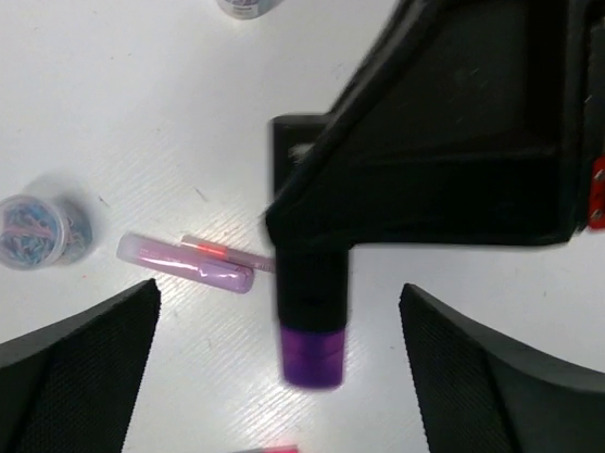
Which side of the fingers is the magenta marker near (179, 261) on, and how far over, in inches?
3.7in left or so.
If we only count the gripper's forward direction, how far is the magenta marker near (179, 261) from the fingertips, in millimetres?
About 136mm along the axis.
